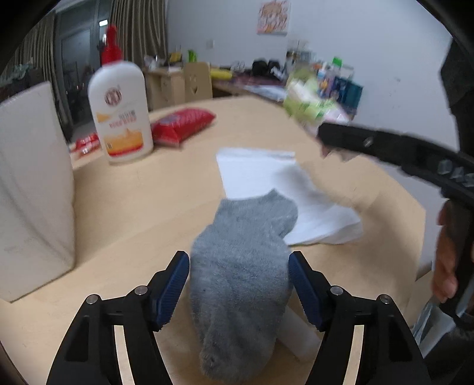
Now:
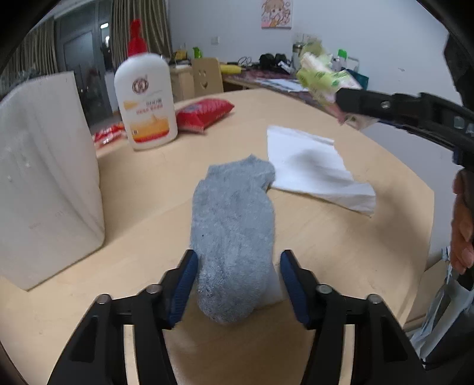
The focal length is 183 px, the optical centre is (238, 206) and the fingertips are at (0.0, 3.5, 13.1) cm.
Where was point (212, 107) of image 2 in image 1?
[191, 118]
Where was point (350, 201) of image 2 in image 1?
[334, 237]
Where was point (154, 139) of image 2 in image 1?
[128, 153]
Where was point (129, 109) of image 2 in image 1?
[102, 122]
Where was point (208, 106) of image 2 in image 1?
[187, 117]
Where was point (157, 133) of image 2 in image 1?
[130, 147]
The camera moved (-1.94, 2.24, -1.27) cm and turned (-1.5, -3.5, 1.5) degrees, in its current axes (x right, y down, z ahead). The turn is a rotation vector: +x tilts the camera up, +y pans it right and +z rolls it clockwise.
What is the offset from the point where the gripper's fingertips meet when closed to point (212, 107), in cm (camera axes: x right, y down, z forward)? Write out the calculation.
In image 1: (191, 118)
Lens distortion: too large to triangulate
Depth ≈ 27.8 cm
Right of the camera ≈ -4.4 cm
Down from the camera ≈ -16.9 cm
Offset = (right, down, depth) − fingertips = (-4.4, -16.9, 27.8) − (0.0, 3.5, 13.1) = (-4.4, -20.4, 14.7) cm
Between the fingers? no
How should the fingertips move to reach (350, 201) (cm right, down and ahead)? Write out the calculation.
In image 1: (334, 237)
Lens distortion: too large to triangulate
Depth ≈ 17.3 cm
Right of the camera ≈ 12.3 cm
Down from the camera ≈ -0.5 cm
Offset = (right, down, depth) − fingertips = (12.3, -0.5, 17.3) − (0.0, 3.5, 13.1) = (12.3, -4.0, 4.2) cm
Between the fingers? no
